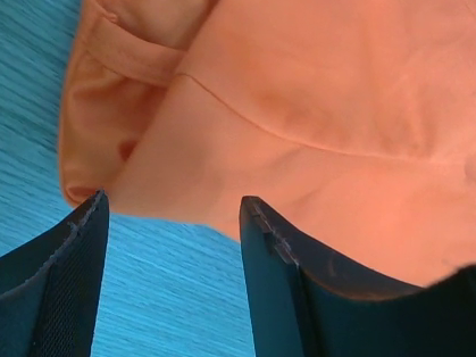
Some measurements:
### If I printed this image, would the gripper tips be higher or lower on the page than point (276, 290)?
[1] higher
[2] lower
1

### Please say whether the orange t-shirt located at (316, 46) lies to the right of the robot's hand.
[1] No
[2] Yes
2

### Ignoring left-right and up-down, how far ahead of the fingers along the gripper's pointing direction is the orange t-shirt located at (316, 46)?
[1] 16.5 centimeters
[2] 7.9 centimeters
2

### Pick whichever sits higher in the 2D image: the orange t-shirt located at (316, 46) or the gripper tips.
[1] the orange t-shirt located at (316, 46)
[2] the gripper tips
1

